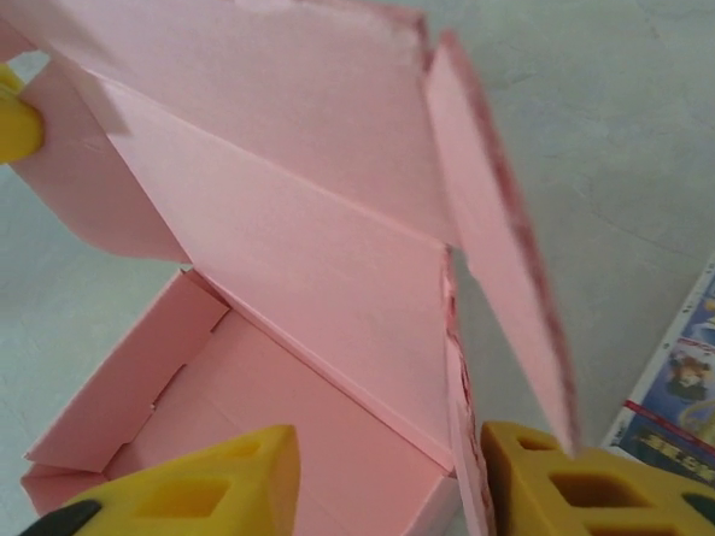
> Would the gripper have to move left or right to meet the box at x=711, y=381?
Right, judging by the image.
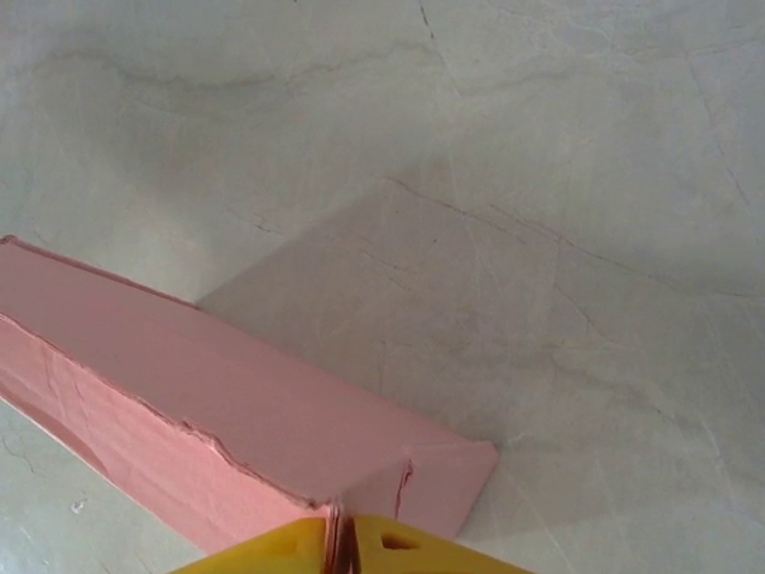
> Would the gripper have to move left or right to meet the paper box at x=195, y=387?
Left, judging by the image.
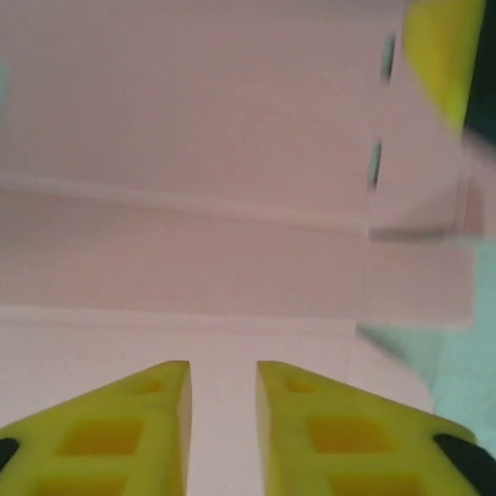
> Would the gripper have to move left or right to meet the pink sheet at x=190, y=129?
Left, judging by the image.
